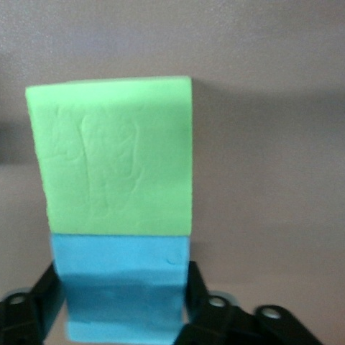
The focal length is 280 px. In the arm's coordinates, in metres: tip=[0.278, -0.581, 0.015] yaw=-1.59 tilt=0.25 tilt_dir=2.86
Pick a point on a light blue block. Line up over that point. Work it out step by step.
Light blue block: pixel (118, 288)
Going straight down, the gripper lands at: (125, 280)
Gap right in the image ≈ 0.003 m
Gap up in the image ≈ 0.026 m (measured in the arm's xy plane; from this camera angle, the point appears below the landing spot)
Image right, in the arm's axes = (cos(yaw), sin(yaw)) = (cos(-1.59), sin(-1.59)) = (-0.019, -1.000)
Image up, in the arm's axes = (-sin(yaw), cos(yaw)) = (1.000, -0.019)
Move = gap right × image right + gap up × image up = 0.003 × (-0.019, -1.000) + 0.026 × (1.000, -0.019) = (0.026, -0.003) m
Goal = tip + move = (0.278, -0.581) + (0.026, -0.003) = (0.304, -0.584) m
Distance to move = √(0.026² + (-0.003)²) = 0.026 m
Lined up already (within 0.02 m)? 0.026 ≥ 0.02, so no
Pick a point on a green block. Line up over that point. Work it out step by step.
Green block: pixel (111, 154)
Going straight down, the gripper lands at: (125, 280)
Gap right in the image ≈ 0.003 m
Gap up in the image ≈ 0.086 m
Image right, in the arm's axes = (cos(yaw), sin(yaw)) = (cos(-1.59), sin(-1.59)) = (-0.019, -1.000)
Image up, in the arm's axes = (-sin(yaw), cos(yaw)) = (1.000, -0.019)
Move = gap right × image right + gap up × image up = 0.003 × (-0.019, -1.000) + 0.086 × (1.000, -0.019) = (0.086, -0.005) m
Goal = tip + move = (0.278, -0.581) + (0.086, -0.005) = (0.364, -0.586) m
Distance to move = √(0.086² + (-0.005)²) = 0.086 m
Lined up already (within 0.02 m)? 0.086 ≥ 0.02, so no
